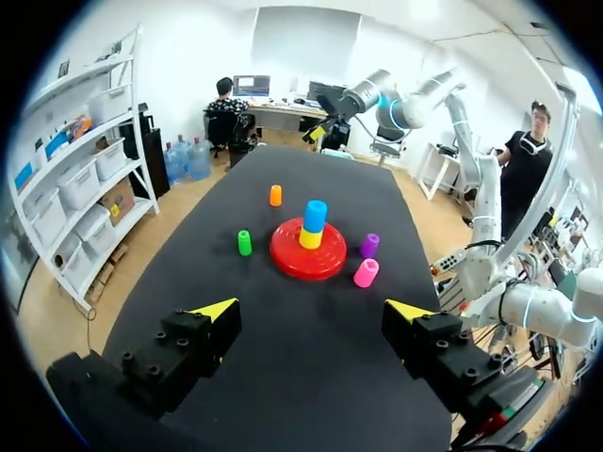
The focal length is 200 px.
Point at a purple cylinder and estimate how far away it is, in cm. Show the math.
Position in the image: (369, 247)
Endpoints: (364, 257), (375, 235)
Span in pixels = sqrt((375 - 364)^2 + (257 - 235)^2) = 25 px
Physical span ≈ 5.8 cm
Distance = focal length * physical span / span in pixels = 200 * 5.8 / 25 = 46.4 cm
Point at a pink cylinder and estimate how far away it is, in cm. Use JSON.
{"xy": [365, 275], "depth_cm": 38.0}
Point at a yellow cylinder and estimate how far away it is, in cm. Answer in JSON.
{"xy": [311, 240], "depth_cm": 41.4}
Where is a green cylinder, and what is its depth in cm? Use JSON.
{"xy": [243, 235], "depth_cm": 39.5}
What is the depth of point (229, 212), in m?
0.512
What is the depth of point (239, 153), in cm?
184.8
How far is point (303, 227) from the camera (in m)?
0.405
